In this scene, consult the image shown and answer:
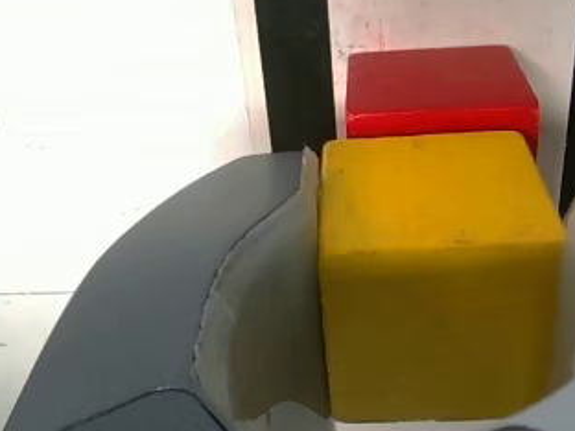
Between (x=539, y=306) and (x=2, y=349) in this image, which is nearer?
(x=539, y=306)

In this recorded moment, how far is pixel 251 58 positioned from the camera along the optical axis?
0.613 feet

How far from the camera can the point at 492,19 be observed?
0.579ft

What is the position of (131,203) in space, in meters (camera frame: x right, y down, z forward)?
(-0.045, -0.003, 0.212)

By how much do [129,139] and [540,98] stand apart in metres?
0.111

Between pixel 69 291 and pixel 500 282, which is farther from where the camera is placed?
pixel 69 291

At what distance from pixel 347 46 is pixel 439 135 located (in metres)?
0.046

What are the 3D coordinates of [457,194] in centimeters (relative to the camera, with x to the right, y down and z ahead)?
(2.9, -0.4, 12.4)

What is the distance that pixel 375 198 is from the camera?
0.125m

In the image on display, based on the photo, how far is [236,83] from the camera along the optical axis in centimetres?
19.1

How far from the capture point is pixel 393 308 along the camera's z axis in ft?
0.384

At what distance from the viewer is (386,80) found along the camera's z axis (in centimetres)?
16.4

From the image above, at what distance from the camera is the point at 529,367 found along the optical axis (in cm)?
12.1

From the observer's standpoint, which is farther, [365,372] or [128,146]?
[128,146]

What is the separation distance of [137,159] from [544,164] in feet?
0.372

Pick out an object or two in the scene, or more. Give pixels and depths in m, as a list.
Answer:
- yellow cube [435,271]: 0.113 m
- red cube [439,93]: 0.154 m

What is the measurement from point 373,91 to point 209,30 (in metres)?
0.050

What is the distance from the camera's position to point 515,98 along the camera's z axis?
14.8 cm
